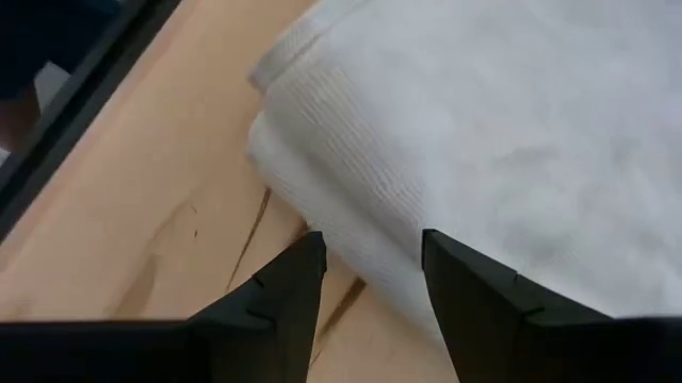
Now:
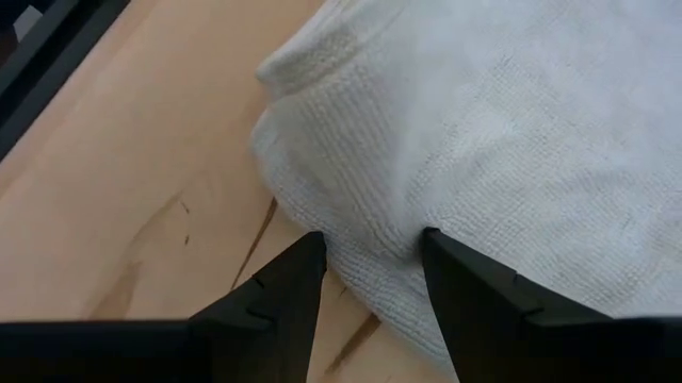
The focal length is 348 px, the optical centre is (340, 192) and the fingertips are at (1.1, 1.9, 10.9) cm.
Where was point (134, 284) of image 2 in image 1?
[155, 272]
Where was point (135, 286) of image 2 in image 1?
[156, 274]
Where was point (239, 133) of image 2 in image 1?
[236, 142]
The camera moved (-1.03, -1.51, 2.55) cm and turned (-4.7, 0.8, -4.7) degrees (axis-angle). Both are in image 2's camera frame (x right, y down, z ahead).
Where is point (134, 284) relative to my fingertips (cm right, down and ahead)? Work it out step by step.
Match in image 1: (155, 272)
Lens distortion: small
Without the rotation = (155, 272) rotated by (4.7, -0.8, 4.7) degrees = (147, 228)
Shift in y = 228 - 284 = -56 px
Pixels from centre = 228 - 192 = 36 px
Depth = (focal length * move down - pixels from centre * move ahead) / shift = (348 * (-1.51) - 36 * 2.55) / (-56) = (-525.48 - 91.8) / (-56) = -617.28 / (-56) = 11.0 cm
Right of the camera = (x - centre x) * depth / focal length = (134 - 340) * 11.0 / 348 = -6.5 cm
Down from the camera = (y - centre y) * depth / focal length = (284 - 192) * 11.0 / 348 = 2.9 cm
Offset = (right, down, depth) - fingertips = (-6.5, 2.9, 11.0) - (1.1, 1.9, 10.9) = (-7.6, 1.0, 0.1) cm
Would the fingertips close on that exact spot? no
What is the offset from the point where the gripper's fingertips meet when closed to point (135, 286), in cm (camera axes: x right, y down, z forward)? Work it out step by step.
Match in image 1: (156, 274)
Lens distortion: small
Without the rotation = (156, 274) rotated by (4.7, -0.8, 4.7) degrees = (147, 230)
Shift in y = 230 - 286 = -56 px
Pixels from centre = 230 - 192 = 38 px
Depth = (focal length * move down - pixels from centre * move ahead) / shift = (348 * (-1.51) - 38 * 2.55) / (-56) = (-525.48 - 96.9) / (-56) = -622.38 / (-56) = 11.1 cm
Right of the camera = (x - centre x) * depth / focal length = (135 - 340) * 11.1 / 348 = -6.5 cm
Down from the camera = (y - centre y) * depth / focal length = (286 - 192) * 11.1 / 348 = 3.0 cm
Offset = (right, down, depth) - fingertips = (-6.5, 3.0, 11.1) - (1.1, 1.9, 10.9) = (-7.6, 1.1, 0.2) cm
Would the fingertips close on that exact spot? no
